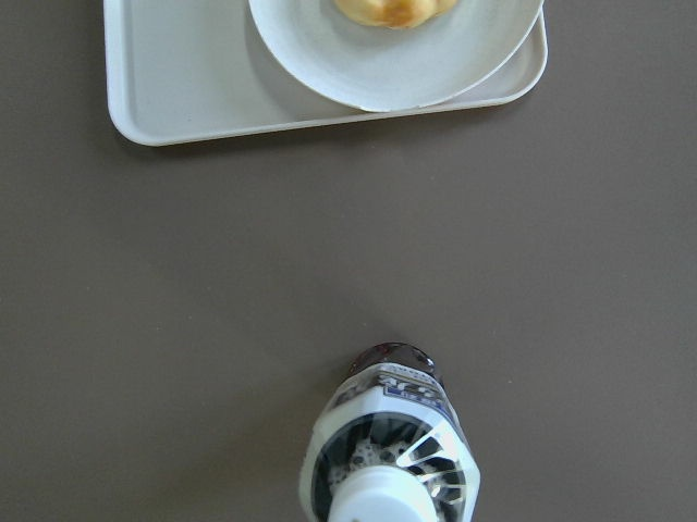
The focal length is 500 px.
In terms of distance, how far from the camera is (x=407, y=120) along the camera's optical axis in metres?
0.35

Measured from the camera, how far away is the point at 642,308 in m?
0.33

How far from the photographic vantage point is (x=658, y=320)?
1.064 ft

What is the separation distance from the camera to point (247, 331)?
35.2 cm

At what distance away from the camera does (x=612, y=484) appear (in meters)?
0.32

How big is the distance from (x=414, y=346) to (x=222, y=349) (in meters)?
0.13

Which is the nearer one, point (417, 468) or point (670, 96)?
point (417, 468)

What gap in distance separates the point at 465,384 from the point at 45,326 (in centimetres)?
30.4

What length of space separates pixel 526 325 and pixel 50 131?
1.223 feet

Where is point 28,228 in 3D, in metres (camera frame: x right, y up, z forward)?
(-0.240, 0.023, 0.375)

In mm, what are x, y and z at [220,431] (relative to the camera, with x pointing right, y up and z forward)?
(-90, -120, 350)

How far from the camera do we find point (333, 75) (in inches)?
13.84

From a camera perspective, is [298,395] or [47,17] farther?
[47,17]

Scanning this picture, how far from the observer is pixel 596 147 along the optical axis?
1.100 feet

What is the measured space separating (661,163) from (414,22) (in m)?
0.19

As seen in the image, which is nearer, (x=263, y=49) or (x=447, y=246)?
(x=447, y=246)

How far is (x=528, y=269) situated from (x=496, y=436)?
11.3 cm

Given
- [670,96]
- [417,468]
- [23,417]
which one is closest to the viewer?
[417,468]

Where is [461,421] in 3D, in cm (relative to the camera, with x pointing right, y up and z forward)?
(7.4, -10.8, 33.4)

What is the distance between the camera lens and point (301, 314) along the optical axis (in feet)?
1.15

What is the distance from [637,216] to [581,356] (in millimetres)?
99

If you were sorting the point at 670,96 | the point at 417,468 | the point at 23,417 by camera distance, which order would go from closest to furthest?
the point at 417,468
the point at 670,96
the point at 23,417

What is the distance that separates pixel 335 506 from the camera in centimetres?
13.6
